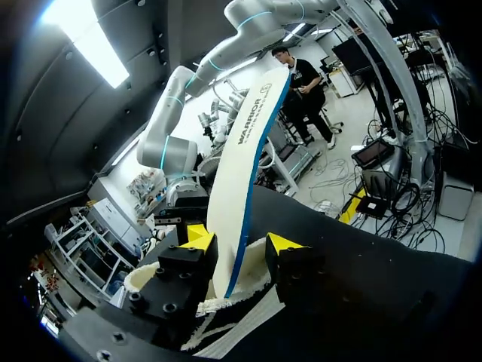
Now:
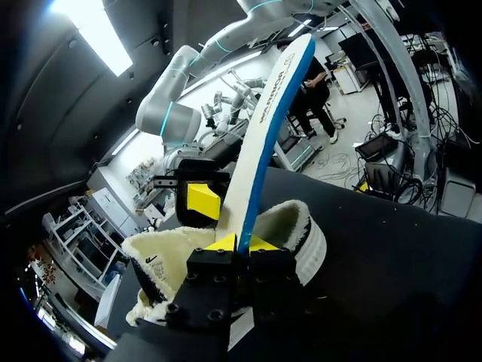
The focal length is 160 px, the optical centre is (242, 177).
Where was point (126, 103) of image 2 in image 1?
[125, 114]
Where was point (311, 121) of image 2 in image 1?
[308, 126]
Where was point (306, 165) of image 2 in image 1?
[305, 172]
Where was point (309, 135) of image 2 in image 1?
[306, 141]
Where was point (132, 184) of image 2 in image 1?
[132, 194]
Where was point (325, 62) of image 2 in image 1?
[321, 65]
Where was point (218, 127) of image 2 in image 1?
[216, 138]
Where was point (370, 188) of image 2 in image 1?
[367, 195]
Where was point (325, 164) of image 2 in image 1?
[323, 171]
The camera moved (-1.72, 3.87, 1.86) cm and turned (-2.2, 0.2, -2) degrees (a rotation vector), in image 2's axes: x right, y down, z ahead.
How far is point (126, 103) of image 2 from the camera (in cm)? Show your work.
Match in image 1: (125, 114)
Lens distortion: too large to triangulate
Depth: about 317.2 cm
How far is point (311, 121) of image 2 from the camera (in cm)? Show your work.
Match in image 1: (308, 126)
Lens distortion: too large to triangulate
Depth: about 280.0 cm
